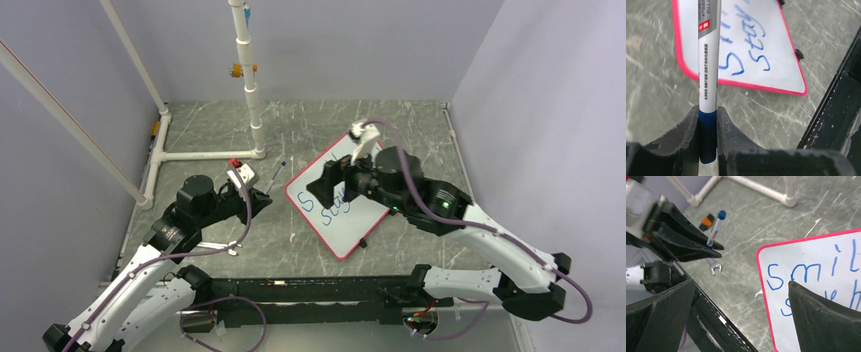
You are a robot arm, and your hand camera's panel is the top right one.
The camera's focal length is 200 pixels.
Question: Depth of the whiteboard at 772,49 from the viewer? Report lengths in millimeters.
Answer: I'd say 366 millimeters.

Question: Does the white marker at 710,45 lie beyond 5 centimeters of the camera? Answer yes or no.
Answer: yes

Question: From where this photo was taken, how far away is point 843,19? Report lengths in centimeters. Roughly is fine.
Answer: Approximately 53 centimeters.

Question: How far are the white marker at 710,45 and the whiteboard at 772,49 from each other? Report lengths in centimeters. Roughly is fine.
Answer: Just about 29 centimeters.

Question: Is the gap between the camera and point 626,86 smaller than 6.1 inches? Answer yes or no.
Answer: no

